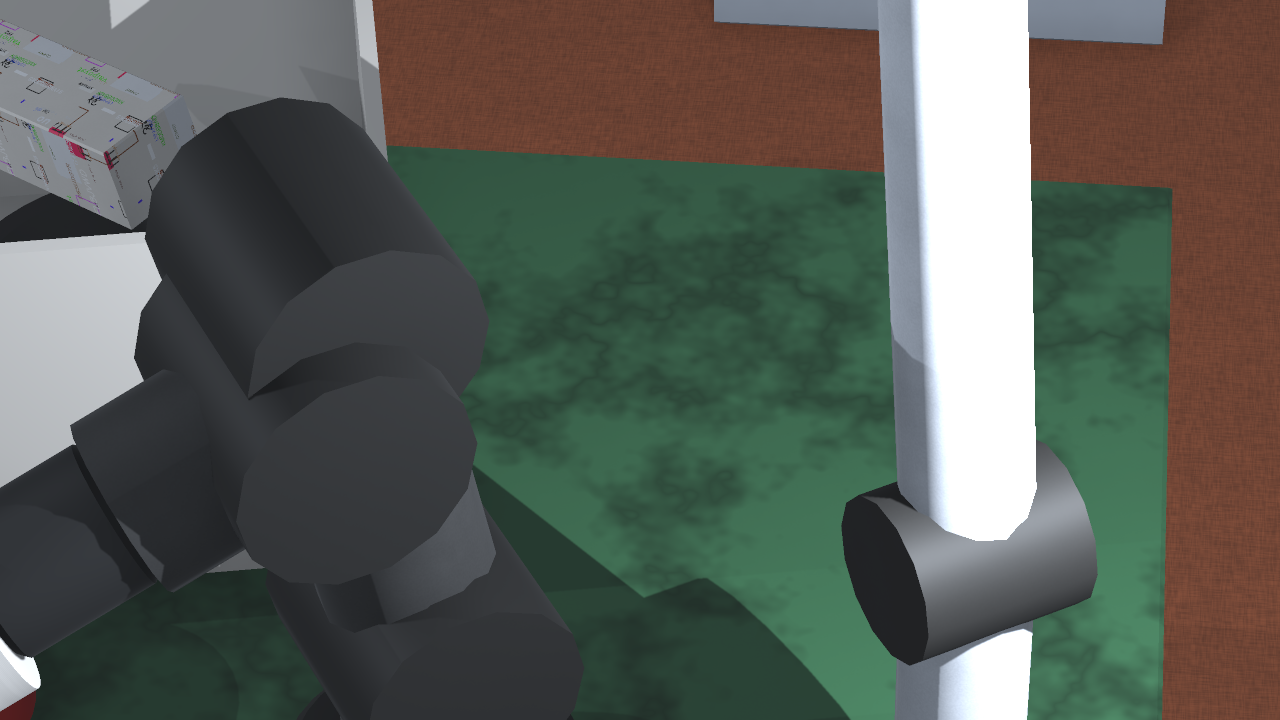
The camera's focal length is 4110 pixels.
For this photo, is the spot at (22, 215) or the spot at (135, 482) closer to the camera?
[A] the spot at (22, 215) [B] the spot at (135, 482)
B
What's the additional depth of the spot at (821, 122) compared with the spot at (12, 208)?
[A] 4.6 feet [B] 9.4 feet [C] 39.1 feet [D] 19.1 feet
A
I want to know how far the spot at (373, 528) is from the camera.
[A] 4.4 feet [B] 3.0 feet [C] 2.1 feet [D] 6.5 feet
A
What's the distance from my viewpoint to the spot at (1214, 623)?
[A] 9.1 feet [B] 18.7 feet [C] 38.3 feet
A
Find the distance between the spot at (1036, 635) and the camera.
[A] 2.3 feet [B] 5.3 feet [C] 3.5 feet
B
